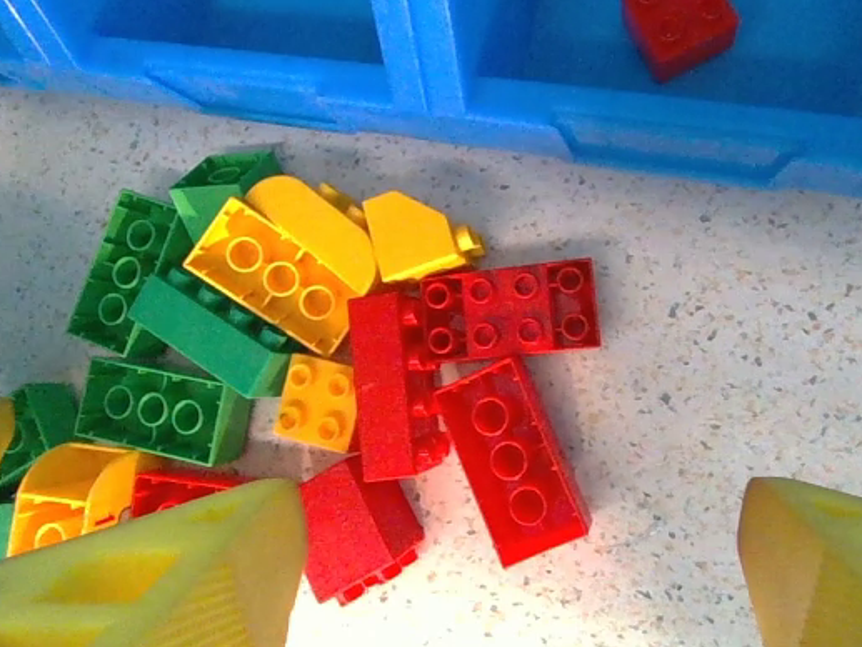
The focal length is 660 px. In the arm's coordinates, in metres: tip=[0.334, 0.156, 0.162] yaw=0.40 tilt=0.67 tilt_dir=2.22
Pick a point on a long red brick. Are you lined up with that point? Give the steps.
Long red brick: pixel (512, 459)
Where the gripper would land if lowered vertically: (596, 441)
Error right in the picture ≈ -0.027 m
Error up in the picture ≈ -0.005 m
Picture right, in the arm's axes = (cos(yaw), sin(yaw)) = (cos(0.40), sin(0.40)) = (0.921, 0.389)
Picture up, in the arm's axes = (-sin(yaw), cos(yaw)) = (-0.389, 0.921)
Move = error right · picture right + error up · picture up = -0.027 · (0.921, 0.389) + (-0.005) · (-0.389, 0.921) = (-0.023, -0.015) m
Goal = tip + move = (0.334, 0.156) + (-0.023, -0.015) = (0.311, 0.141) m
Length of the move = √((-0.023)² + (-0.015)²) = 0.027 m
Lined up (within 0.02 m)? 0.027 ≥ 0.02, so no
